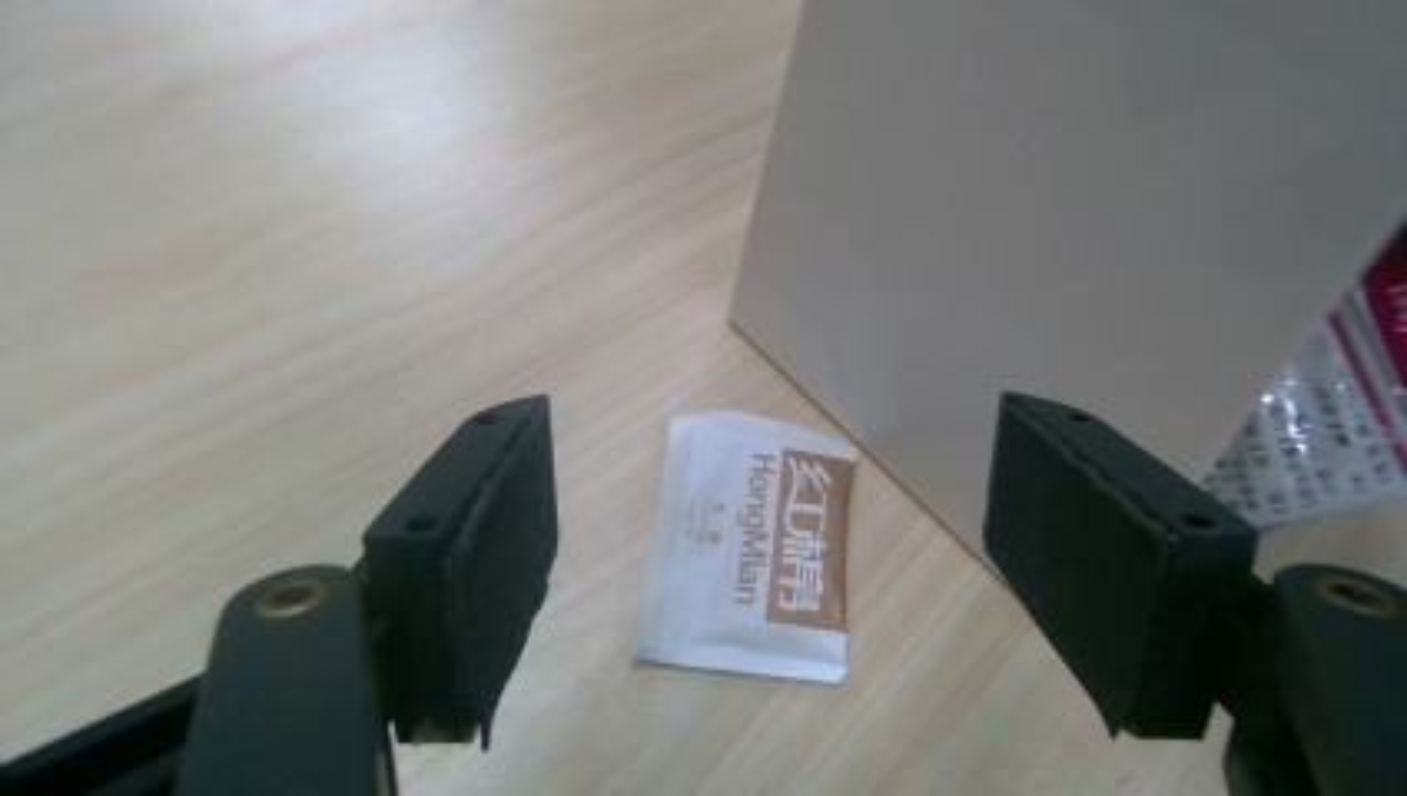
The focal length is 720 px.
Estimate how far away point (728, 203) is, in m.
0.244
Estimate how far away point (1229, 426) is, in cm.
11.6
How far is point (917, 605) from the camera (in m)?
0.176
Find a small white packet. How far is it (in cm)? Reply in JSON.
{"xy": [744, 588], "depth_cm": 16.9}
